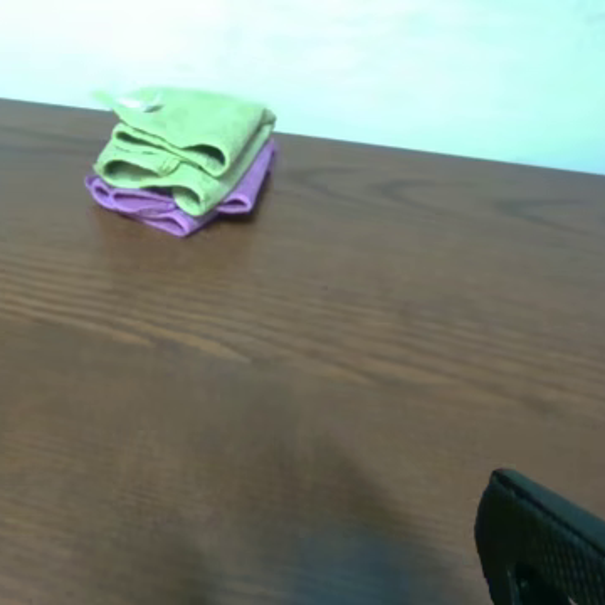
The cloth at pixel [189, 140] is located 35.1 centimeters from the end effector's fingertips.
